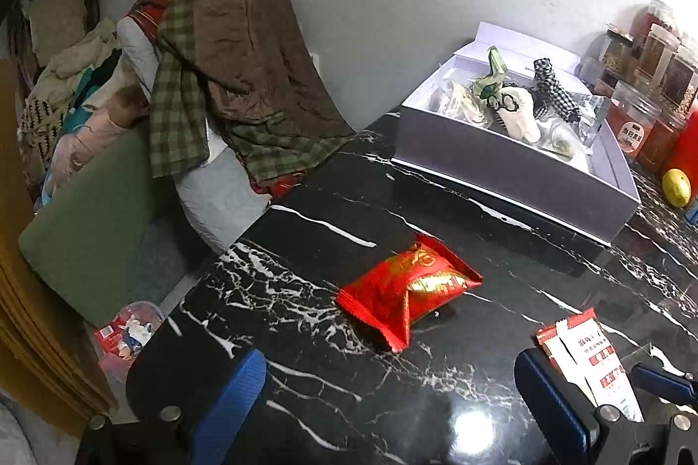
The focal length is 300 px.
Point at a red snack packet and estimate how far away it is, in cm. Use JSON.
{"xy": [419, 279], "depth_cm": 15.8}
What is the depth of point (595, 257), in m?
0.22
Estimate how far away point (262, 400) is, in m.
0.14
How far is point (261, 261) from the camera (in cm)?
19.3
